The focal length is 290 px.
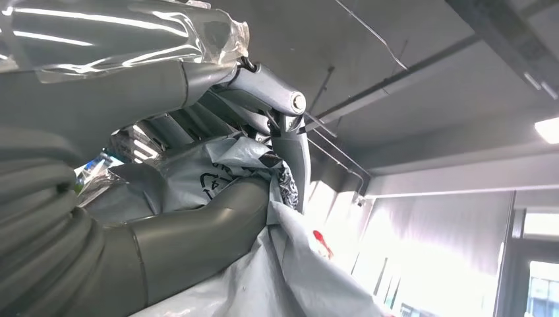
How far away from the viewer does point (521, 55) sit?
2.058 feet
